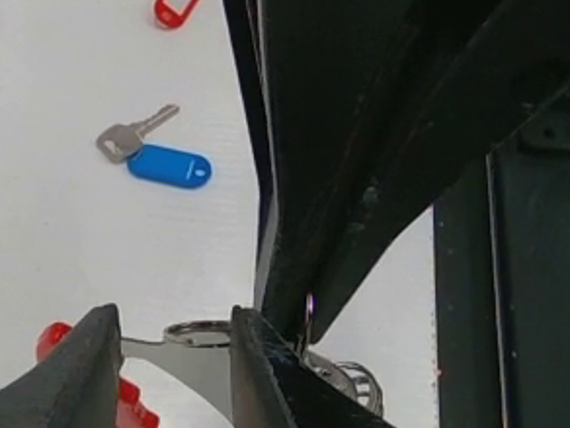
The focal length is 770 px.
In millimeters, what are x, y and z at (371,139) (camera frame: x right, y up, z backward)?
(12, 11, -115)

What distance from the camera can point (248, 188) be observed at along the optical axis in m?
0.43

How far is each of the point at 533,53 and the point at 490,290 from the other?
0.34 metres

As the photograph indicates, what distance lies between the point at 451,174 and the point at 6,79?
39.2cm

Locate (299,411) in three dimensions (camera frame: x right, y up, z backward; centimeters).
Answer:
(0.2, -2.4, -9.4)

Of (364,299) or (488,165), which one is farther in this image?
(488,165)

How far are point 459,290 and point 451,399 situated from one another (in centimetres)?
6.0

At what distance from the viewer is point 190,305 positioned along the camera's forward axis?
15.49 inches

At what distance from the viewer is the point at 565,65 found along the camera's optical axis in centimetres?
9.7

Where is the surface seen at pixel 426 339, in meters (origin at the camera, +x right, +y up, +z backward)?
(0.070, -0.063, -0.399)

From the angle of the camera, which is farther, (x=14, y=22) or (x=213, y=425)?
(x=14, y=22)

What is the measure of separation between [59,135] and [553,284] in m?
0.28

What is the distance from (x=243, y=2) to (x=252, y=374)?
0.07m

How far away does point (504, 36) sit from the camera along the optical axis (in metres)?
0.09

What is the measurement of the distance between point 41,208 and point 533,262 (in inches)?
10.44

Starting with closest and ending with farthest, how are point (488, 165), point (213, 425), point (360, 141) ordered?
point (360, 141)
point (213, 425)
point (488, 165)

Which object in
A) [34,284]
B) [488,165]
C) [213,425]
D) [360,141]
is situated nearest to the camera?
[360,141]

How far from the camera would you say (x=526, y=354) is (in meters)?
0.40

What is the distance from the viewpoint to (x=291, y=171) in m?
0.12

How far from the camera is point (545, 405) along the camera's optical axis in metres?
0.39

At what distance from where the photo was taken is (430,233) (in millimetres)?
429

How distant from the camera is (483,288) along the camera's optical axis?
1.374 feet

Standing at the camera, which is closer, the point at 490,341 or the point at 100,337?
the point at 100,337
